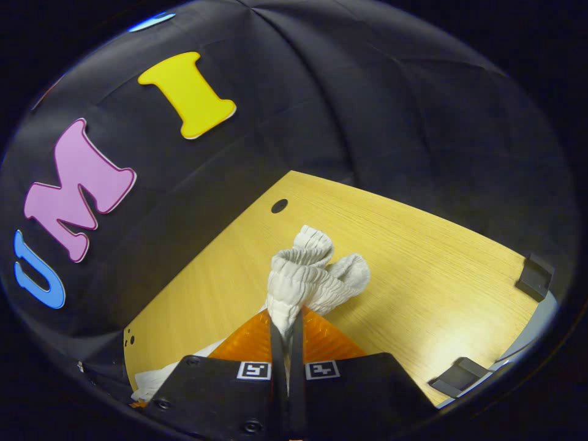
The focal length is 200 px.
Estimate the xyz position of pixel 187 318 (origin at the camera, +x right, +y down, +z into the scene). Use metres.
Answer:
(-0.288, 0.303, 0.415)

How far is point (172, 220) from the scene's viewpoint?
19.90 inches

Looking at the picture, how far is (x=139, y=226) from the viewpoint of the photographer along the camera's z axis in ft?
1.449

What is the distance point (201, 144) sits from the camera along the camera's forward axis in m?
0.458

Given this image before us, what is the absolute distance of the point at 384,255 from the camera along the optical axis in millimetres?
274

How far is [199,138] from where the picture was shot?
0.446 m

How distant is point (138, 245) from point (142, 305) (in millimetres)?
338

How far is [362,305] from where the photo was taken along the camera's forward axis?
0.241 metres

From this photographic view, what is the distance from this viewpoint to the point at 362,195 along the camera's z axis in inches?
15.64

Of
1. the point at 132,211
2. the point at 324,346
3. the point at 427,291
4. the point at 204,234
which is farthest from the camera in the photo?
the point at 204,234

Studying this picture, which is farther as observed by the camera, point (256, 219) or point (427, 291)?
point (256, 219)

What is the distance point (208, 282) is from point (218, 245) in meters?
0.145

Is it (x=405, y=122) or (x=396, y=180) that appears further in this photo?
(x=396, y=180)

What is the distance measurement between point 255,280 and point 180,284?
1.149 feet

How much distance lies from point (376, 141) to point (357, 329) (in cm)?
58.2

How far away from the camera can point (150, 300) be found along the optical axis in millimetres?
556

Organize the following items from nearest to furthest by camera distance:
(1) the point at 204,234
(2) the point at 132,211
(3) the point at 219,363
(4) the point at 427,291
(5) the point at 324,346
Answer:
(3) the point at 219,363, (5) the point at 324,346, (4) the point at 427,291, (2) the point at 132,211, (1) the point at 204,234

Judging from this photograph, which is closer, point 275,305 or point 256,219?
point 275,305

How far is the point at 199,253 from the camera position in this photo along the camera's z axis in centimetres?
61.5

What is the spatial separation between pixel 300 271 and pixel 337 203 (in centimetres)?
31.3

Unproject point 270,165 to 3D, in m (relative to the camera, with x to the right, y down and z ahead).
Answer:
(-0.076, -0.206, 0.625)

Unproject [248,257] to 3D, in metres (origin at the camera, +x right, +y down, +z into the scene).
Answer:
(-0.107, 0.101, 0.455)

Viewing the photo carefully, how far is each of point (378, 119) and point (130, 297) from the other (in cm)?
111.1
